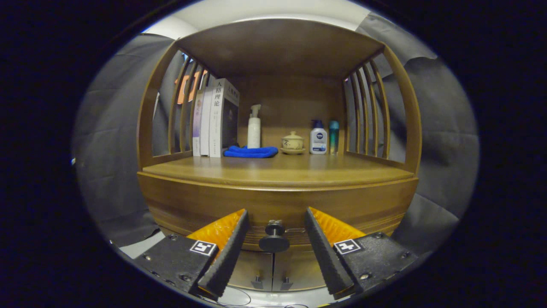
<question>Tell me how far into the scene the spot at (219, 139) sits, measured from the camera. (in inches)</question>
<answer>~14.5 inches.</answer>
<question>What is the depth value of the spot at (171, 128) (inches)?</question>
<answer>~11.0 inches.</answer>
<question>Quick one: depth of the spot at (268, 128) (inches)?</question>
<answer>~19.9 inches.</answer>
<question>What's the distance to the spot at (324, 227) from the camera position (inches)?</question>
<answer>~4.4 inches.</answer>
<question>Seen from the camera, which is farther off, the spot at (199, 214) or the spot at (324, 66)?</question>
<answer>The spot at (324, 66).</answer>
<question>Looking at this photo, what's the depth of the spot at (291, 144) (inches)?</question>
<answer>~17.2 inches.</answer>
